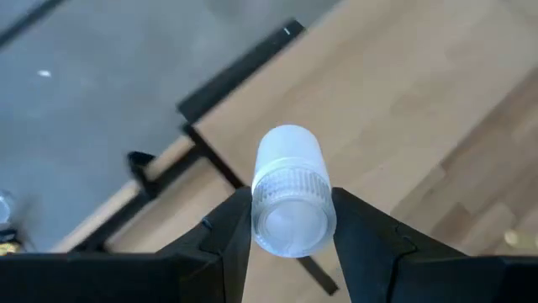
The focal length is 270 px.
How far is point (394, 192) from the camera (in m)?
0.275
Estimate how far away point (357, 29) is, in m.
0.297
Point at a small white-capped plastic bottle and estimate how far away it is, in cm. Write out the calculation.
Position in the image: (294, 215)
Opposite edges: (252, 191), (330, 191)
Span in the image = 330 − 252 = 78 px
Actual span ≈ 2.8 cm
Distance from the camera = focal length × actual span / span in the image = 270 × 2.8 / 78 = 9.7 cm
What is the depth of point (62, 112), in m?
1.314
